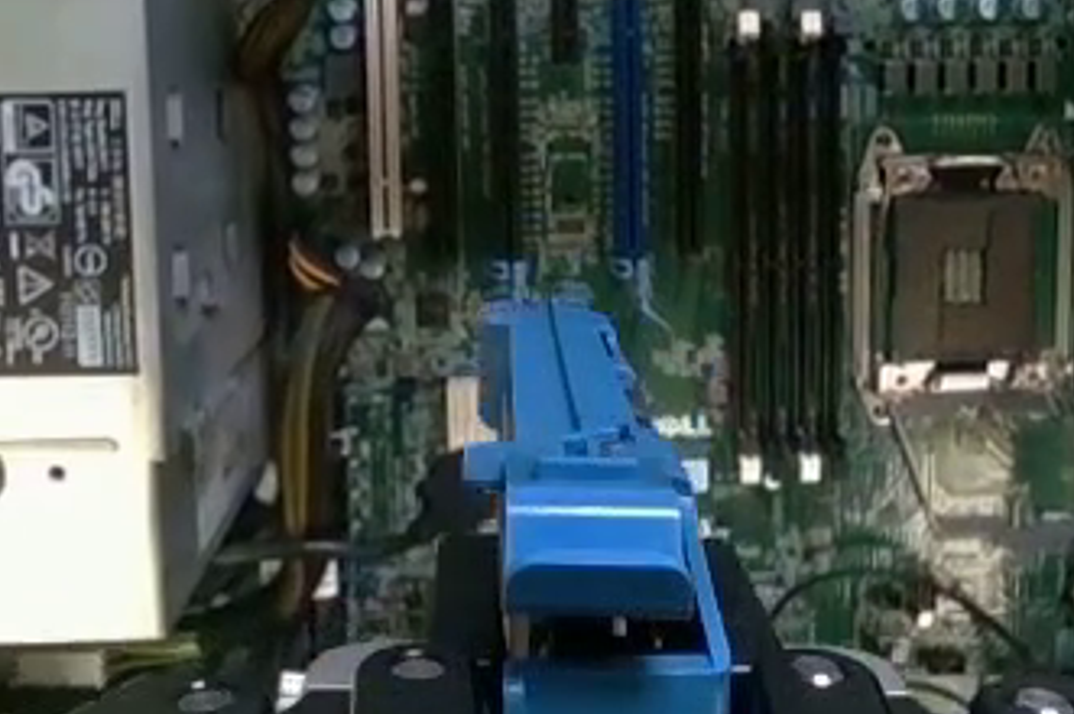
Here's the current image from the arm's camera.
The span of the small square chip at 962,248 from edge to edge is five centimetres.
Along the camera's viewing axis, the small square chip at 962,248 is forty-four centimetres out.
